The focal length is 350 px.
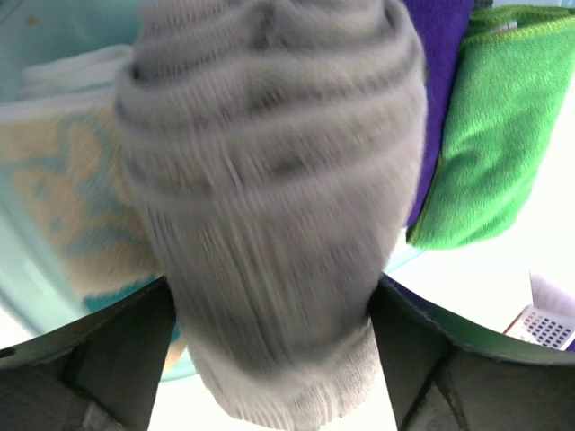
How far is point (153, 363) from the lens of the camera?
11.8 centimetres

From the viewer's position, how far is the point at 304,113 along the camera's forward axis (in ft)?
0.336

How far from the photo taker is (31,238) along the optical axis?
0.132 metres

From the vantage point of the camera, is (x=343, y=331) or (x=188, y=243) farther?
(x=343, y=331)

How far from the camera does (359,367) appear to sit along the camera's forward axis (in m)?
0.148

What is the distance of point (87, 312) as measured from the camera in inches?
5.90

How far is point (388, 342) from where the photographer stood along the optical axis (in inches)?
4.71

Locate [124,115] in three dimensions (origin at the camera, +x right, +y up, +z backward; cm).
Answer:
(-5.3, 3.2, -10.8)

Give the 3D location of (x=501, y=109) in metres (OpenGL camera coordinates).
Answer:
(0.124, 0.065, -0.207)

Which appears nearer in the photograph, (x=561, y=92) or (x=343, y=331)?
(x=343, y=331)

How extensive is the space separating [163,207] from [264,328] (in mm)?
52

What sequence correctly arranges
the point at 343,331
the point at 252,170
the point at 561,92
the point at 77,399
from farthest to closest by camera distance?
the point at 561,92 > the point at 343,331 > the point at 252,170 > the point at 77,399

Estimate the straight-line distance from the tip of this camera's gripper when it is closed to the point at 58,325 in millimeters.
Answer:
97

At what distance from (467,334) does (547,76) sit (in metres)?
0.193

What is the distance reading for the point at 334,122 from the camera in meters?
0.104

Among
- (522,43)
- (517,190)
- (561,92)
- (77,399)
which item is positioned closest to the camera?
(77,399)

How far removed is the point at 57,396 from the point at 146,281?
0.266 feet

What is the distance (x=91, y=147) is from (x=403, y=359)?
12.4 cm

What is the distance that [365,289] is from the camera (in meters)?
0.126

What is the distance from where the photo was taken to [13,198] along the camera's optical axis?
0.124 meters

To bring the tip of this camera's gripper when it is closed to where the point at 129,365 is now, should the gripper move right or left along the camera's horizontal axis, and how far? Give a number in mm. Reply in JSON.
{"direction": "left", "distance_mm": 39}

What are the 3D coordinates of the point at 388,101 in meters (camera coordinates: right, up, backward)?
(0.030, 0.037, -0.110)

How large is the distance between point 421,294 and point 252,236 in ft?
1.459

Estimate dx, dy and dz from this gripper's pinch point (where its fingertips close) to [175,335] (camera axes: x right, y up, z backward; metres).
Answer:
(-0.048, -0.032, -0.019)

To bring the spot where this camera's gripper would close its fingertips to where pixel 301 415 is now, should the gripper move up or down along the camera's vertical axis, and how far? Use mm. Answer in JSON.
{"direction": "down", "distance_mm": 61}

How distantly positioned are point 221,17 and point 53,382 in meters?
0.104
